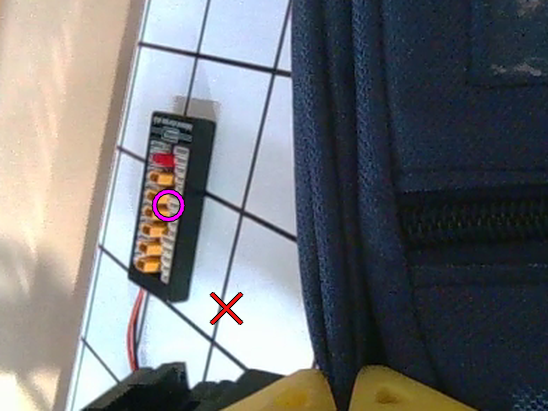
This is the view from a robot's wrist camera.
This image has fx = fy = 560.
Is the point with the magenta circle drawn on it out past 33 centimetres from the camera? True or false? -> True
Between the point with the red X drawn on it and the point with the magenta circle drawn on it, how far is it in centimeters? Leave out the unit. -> 9.3
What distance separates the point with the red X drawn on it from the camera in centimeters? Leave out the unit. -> 40.6
